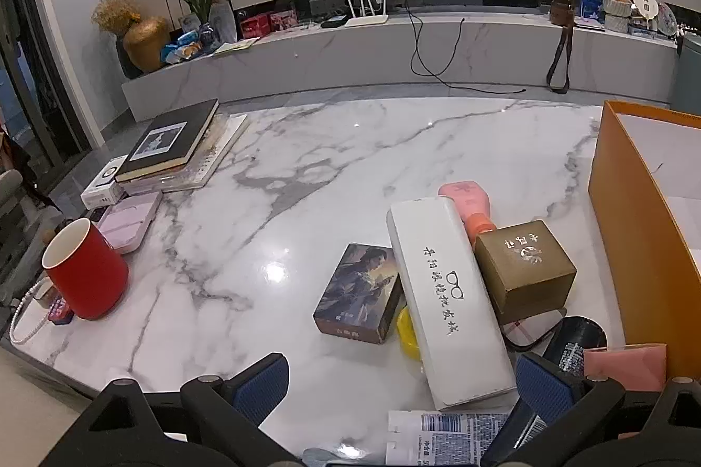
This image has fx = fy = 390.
To get the open shoebox over to the small square box at x=526, y=264, would it have to go right or left in the image?
[a] left
[b] right
a
Is the 10 cm opening of the gripper too small for the card box at x=359, y=292?
[a] Yes
[b] No
b
Would a person carrying the mug over to the card box at x=359, y=292 have to move it toward the right or the left side of the photo?
[a] right
[b] left
a
Toward the open shoebox in the image: is the card box at x=359, y=292 moved up or down?
[a] up
[b] down
a
